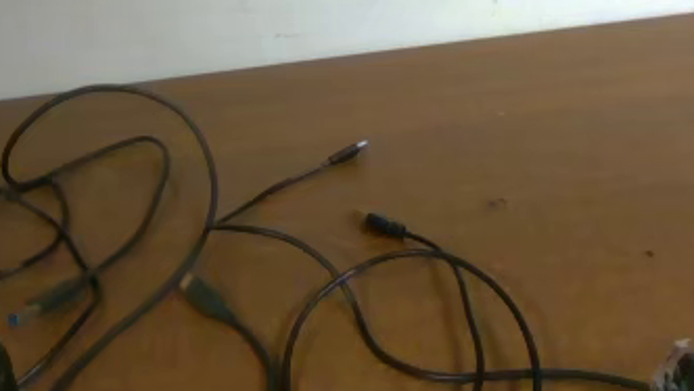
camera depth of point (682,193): 39.1 cm
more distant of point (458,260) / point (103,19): Point (103,19)
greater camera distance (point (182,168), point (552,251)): Point (182,168)
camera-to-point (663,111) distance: 46.9 cm
